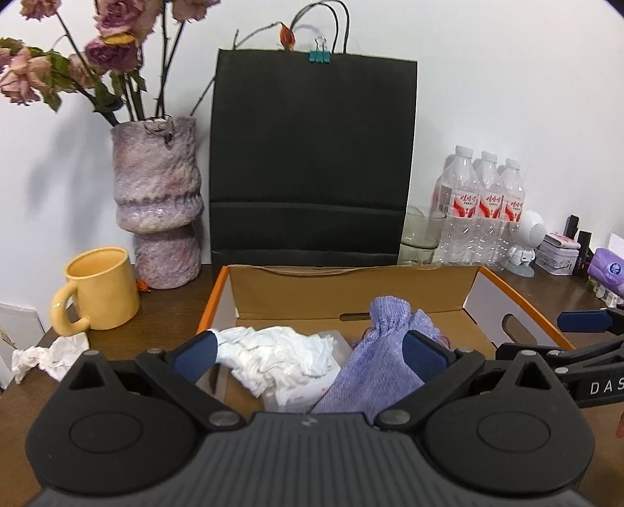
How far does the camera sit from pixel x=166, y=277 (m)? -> Approximately 0.384 m.
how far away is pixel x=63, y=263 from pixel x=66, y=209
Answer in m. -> I get 0.126 m.
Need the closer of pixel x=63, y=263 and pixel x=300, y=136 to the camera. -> Pixel x=300, y=136 is the nearer one.
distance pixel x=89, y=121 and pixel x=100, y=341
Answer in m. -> Estimated: 0.391 m.
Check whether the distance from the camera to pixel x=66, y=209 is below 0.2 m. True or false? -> false
